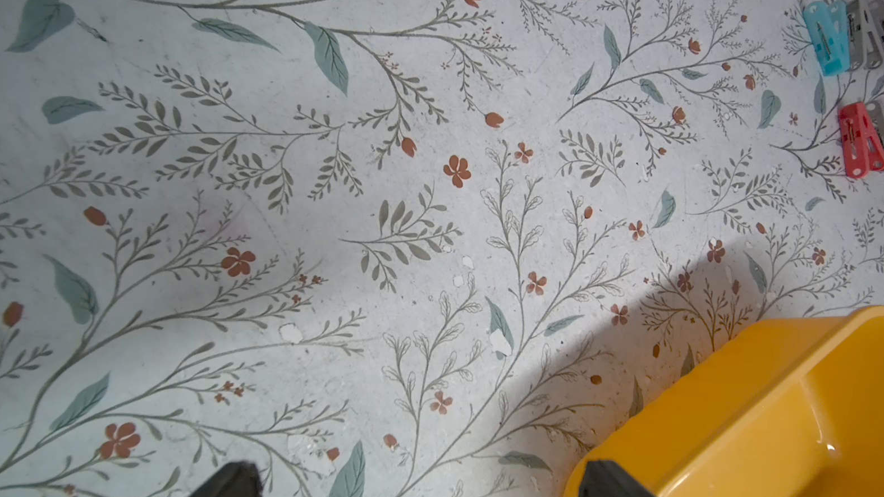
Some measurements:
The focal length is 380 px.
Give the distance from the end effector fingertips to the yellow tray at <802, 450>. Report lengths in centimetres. roughly 34.3 cm
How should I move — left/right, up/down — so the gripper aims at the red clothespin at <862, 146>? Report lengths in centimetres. right 35.8 cm; up 3.0 cm
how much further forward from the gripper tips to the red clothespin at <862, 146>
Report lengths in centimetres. roughly 26.4 cm
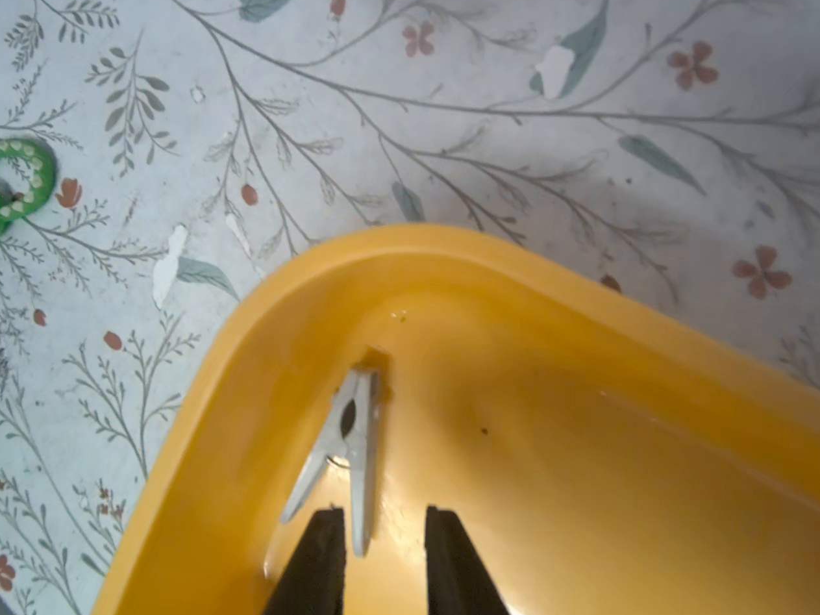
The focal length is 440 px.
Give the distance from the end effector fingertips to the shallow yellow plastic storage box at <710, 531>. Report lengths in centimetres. roughly 10.3 cm
